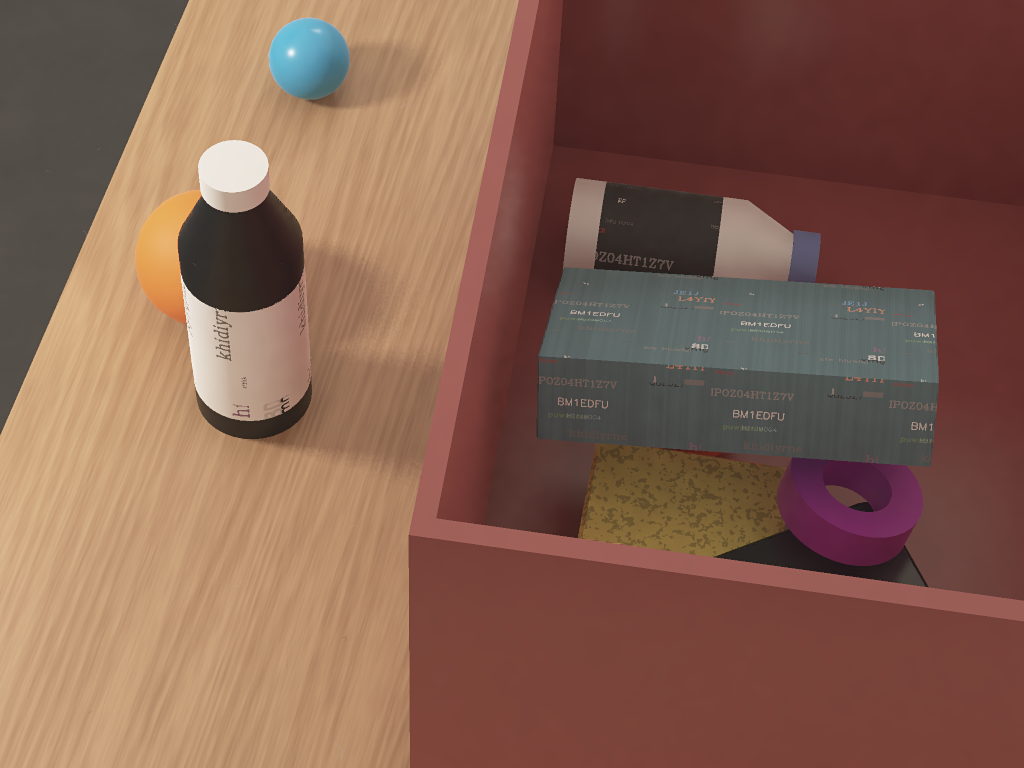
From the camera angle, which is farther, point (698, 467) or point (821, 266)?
point (821, 266)

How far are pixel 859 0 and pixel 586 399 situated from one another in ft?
0.88

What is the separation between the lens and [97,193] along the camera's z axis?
2052 millimetres

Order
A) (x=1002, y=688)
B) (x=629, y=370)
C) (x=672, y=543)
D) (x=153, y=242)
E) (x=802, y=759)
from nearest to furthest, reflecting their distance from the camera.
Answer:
(x=1002, y=688) → (x=802, y=759) → (x=629, y=370) → (x=672, y=543) → (x=153, y=242)

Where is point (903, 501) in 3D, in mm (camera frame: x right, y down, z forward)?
(171, 51, 1036)

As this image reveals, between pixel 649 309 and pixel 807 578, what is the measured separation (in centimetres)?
23.0

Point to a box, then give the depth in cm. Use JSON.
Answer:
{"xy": [740, 366], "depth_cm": 98.9}

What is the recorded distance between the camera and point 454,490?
0.91 metres

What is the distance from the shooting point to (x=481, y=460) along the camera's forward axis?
1.03 meters

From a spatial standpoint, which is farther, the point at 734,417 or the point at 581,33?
the point at 581,33

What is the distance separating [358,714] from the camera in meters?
1.05

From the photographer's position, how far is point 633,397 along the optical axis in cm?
99.9

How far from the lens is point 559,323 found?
3.361 ft

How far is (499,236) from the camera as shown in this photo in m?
0.96

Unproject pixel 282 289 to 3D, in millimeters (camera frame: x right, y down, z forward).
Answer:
(-102, -42, 1055)

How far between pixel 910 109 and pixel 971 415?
0.521 feet

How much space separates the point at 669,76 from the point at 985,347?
0.21 m

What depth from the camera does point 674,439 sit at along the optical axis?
100.6 cm
